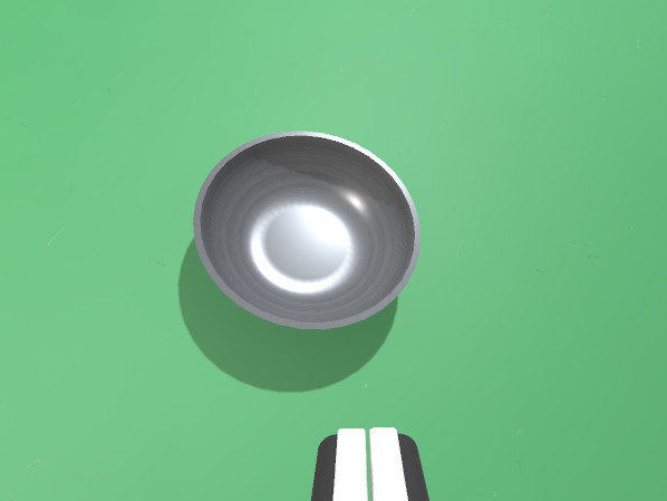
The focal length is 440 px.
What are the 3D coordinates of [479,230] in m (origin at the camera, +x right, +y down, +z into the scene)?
(0.085, -0.012, 0.252)

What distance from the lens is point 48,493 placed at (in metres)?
0.166

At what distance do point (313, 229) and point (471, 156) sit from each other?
0.120 m

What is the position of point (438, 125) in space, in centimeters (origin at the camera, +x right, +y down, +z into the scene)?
(7.0, -8.2, 28.5)

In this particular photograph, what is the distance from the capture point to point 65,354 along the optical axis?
0.189 meters

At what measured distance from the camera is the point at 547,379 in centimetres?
21.7

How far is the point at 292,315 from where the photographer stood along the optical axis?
196 millimetres

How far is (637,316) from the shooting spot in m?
0.243

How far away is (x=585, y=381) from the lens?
0.220 m

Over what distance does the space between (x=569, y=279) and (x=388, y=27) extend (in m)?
0.218

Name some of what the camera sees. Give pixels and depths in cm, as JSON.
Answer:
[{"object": "bowl", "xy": [307, 230], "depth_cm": 22.9}]

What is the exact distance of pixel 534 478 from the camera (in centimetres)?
19.5

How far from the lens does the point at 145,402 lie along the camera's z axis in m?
0.185

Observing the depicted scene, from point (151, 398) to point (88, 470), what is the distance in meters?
0.032
